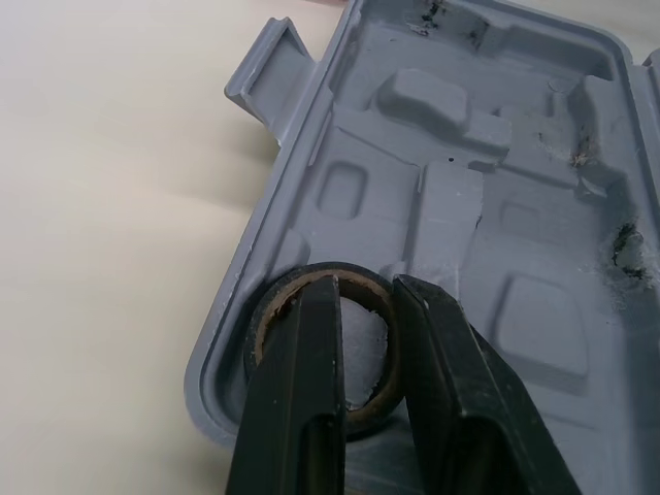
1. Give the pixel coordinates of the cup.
No cup visible.
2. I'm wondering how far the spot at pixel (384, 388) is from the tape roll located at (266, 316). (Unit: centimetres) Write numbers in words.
Three centimetres.
